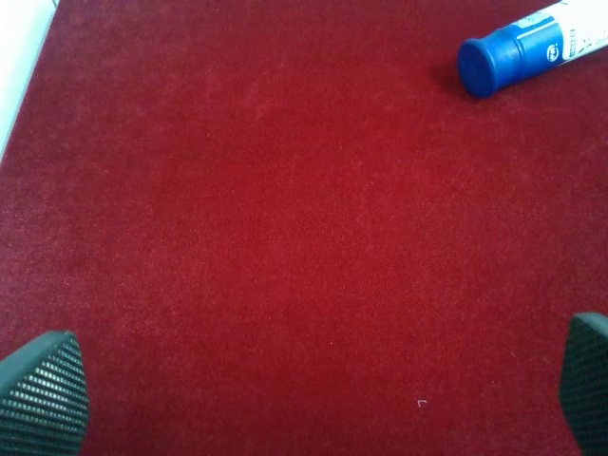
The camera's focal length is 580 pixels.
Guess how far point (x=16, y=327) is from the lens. 39.0 cm
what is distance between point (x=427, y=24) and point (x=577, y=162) 19.1 cm
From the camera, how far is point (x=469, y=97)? 48.5 cm
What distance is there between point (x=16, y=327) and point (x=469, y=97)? 38.5 cm
